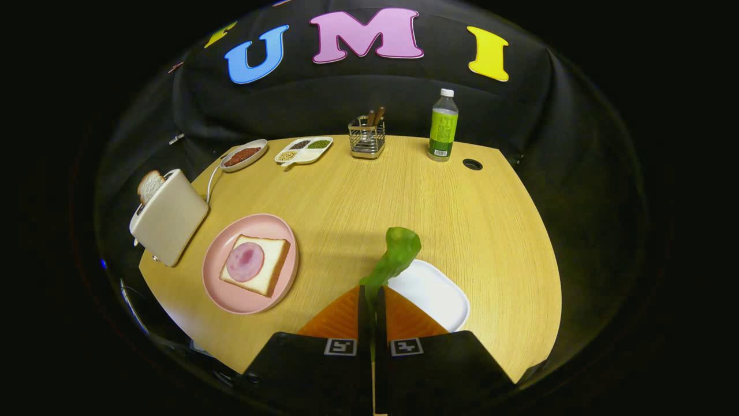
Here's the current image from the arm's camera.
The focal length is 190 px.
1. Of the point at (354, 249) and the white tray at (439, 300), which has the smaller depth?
The white tray at (439, 300) is nearer the lens.
